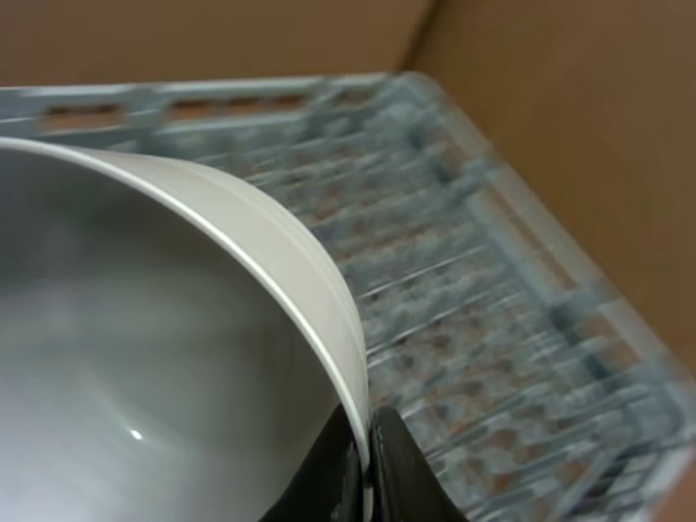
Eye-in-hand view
the white bowl at column 93, row 318 depth from viewpoint ... 139 millimetres
estimated depth of the grey dishwasher rack at column 485, row 292 ... 513 millimetres
sensor-to-point column 7, row 70 distance ... 410 millimetres
point column 628, row 387 z-depth ... 440 millimetres
camera-nearest of point column 322, row 93 and point column 47, row 79 ... Point column 47, row 79
point column 441, row 71 camera range ... 650 millimetres
farther from camera (point column 608, row 496 vs point column 268, row 90) ... Point column 268, row 90
